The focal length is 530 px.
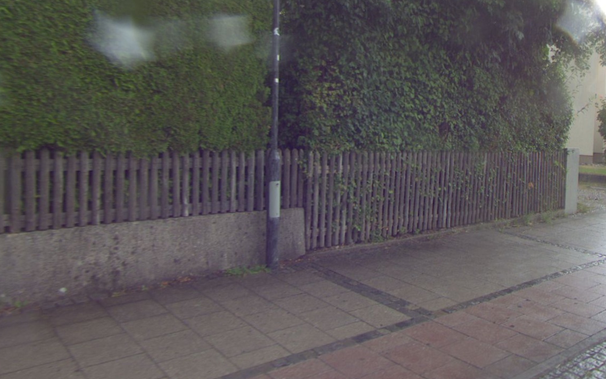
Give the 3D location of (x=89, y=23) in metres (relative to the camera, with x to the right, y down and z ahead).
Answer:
(-1.60, -1.21, 4.12)

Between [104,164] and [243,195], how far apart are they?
4.17ft

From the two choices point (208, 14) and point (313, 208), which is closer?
point (208, 14)

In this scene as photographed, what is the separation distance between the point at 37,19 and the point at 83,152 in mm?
985

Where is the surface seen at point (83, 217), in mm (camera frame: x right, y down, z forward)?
(-1690, 201, 4377)

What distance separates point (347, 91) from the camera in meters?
5.80

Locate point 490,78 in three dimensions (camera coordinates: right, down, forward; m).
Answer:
(2.69, -1.52, 7.20)

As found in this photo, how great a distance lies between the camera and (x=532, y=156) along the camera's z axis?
8.08 m

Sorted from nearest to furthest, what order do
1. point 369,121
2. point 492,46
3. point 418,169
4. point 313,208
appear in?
point 313,208
point 369,121
point 418,169
point 492,46

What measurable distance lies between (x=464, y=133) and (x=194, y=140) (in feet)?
12.8

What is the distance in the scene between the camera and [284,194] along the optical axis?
17.8 feet

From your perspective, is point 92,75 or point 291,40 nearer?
point 92,75

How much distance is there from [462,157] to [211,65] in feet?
12.5

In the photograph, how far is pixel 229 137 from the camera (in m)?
4.98

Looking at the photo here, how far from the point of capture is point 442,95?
6801 mm

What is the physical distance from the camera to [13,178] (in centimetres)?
408

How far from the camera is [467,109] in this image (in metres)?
7.03

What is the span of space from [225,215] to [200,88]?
114cm

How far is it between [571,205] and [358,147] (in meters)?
5.23

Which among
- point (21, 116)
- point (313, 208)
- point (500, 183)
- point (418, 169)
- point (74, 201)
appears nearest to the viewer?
point (21, 116)

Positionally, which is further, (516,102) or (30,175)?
(516,102)

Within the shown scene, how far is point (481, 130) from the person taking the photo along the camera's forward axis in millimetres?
7213

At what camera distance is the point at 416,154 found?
20.9 ft
